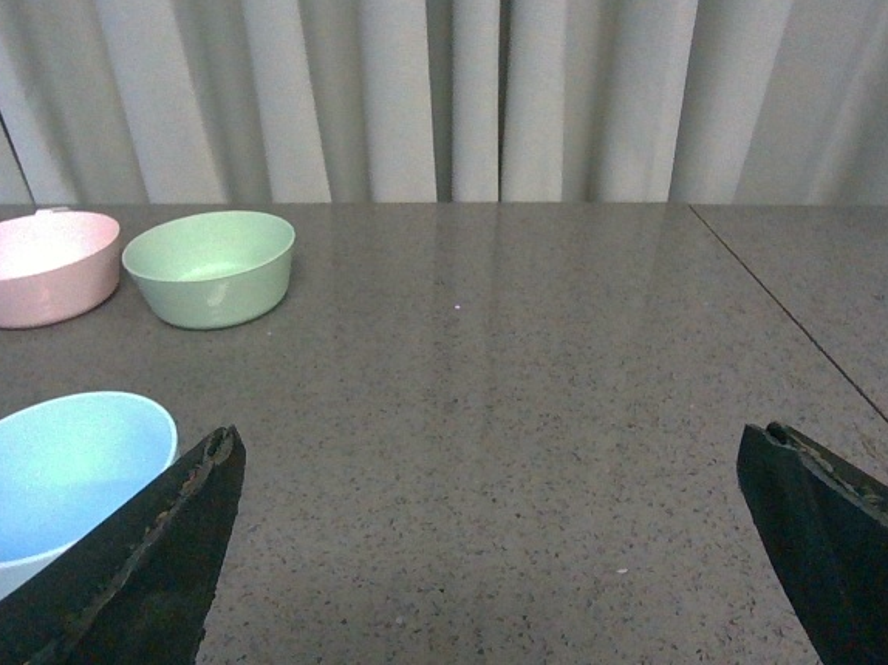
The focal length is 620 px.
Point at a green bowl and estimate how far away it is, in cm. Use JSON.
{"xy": [223, 279], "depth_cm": 39.2}
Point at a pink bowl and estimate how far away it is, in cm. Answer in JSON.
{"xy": [47, 248], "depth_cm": 48.4}
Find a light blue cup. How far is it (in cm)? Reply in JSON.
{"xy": [30, 483], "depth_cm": 23.3}
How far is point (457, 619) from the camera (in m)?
0.239
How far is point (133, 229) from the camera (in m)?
0.580
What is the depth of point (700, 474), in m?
0.302
